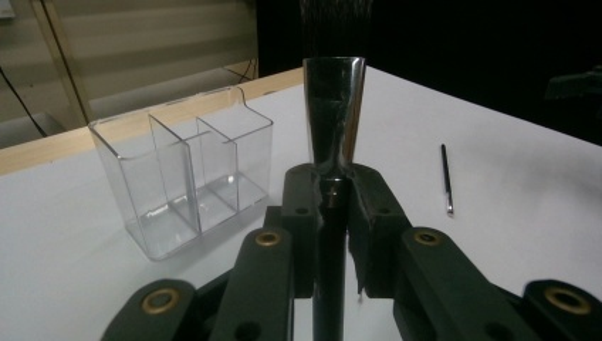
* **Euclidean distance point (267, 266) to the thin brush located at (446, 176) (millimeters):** 367
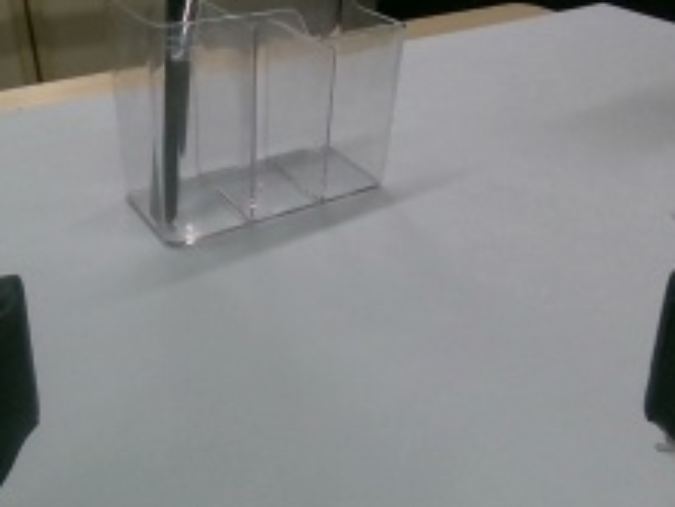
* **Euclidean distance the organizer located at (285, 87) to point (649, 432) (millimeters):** 191
